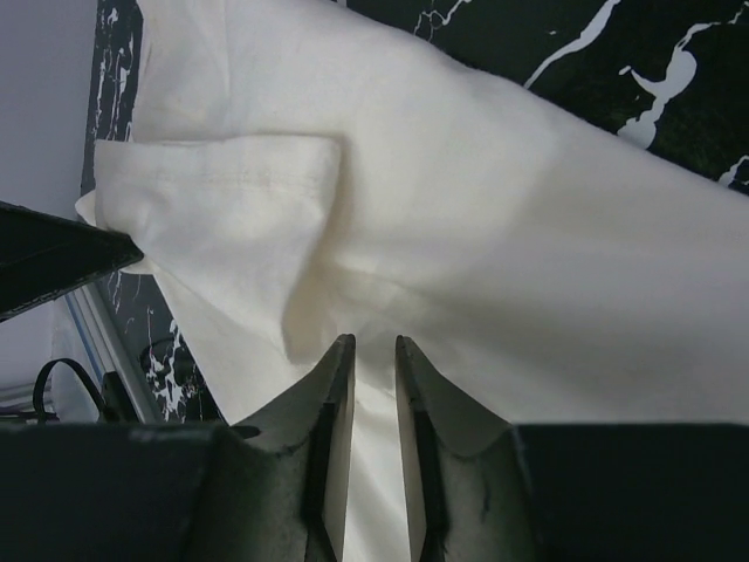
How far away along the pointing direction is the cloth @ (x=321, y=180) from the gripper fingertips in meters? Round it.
0.05 m
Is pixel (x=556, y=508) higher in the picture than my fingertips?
no
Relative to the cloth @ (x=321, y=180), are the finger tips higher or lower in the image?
lower
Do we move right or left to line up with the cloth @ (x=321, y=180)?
left
